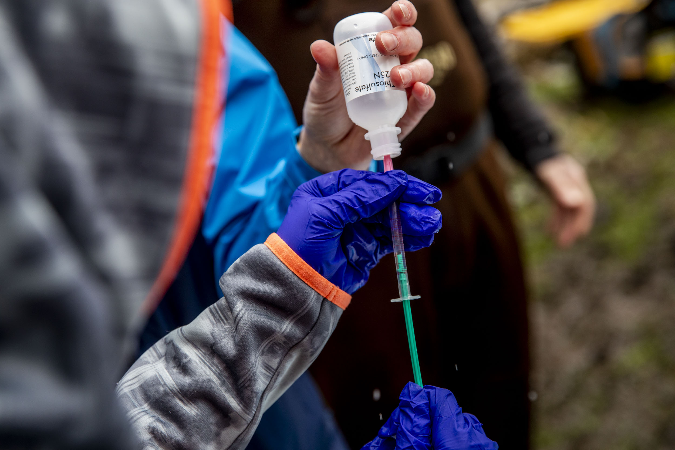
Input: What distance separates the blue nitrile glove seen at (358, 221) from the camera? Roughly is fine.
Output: 43 cm
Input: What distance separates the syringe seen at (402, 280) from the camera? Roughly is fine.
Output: 43 cm
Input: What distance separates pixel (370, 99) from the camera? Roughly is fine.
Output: 41 cm
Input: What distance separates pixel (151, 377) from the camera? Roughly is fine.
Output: 39 cm
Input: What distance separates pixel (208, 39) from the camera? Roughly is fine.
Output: 43 cm
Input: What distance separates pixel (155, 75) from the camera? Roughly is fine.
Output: 40 cm
